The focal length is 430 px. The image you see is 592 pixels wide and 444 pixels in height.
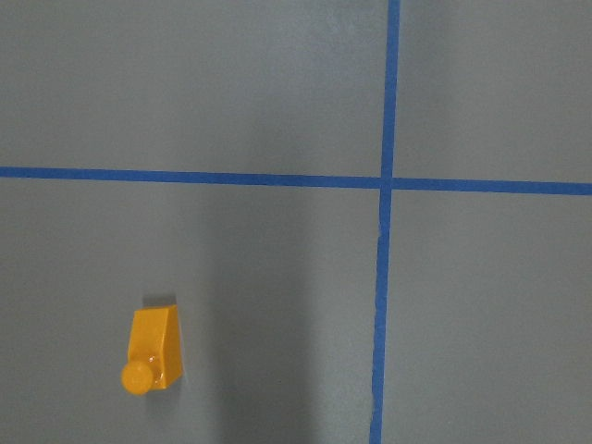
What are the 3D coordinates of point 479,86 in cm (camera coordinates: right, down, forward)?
(15.4, -11.4, 36.2)

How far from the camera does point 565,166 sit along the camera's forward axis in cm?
35.4

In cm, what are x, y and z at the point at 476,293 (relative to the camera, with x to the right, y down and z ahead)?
(15.1, 6.2, 36.1)

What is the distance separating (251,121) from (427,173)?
6.33 inches

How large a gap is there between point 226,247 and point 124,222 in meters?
0.098

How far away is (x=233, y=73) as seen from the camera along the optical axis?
0.383 meters

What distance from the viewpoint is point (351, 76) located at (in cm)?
37.3

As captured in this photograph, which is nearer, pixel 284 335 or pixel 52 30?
pixel 284 335

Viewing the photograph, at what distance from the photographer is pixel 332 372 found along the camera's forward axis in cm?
37.2

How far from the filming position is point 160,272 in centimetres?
38.9

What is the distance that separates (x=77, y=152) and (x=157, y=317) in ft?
0.568

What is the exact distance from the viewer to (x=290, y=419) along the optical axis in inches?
14.78

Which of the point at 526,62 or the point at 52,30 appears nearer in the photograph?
the point at 526,62

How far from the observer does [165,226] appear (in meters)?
0.389

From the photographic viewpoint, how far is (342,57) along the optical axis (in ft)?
1.226

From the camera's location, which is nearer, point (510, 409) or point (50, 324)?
point (510, 409)

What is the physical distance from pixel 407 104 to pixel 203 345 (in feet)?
0.911

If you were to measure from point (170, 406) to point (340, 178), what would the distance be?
256mm

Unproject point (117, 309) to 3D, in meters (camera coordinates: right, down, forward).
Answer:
(-0.164, 0.082, 0.392)

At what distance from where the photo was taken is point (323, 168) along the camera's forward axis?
37.5 centimetres

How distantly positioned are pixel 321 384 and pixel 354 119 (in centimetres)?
23.2
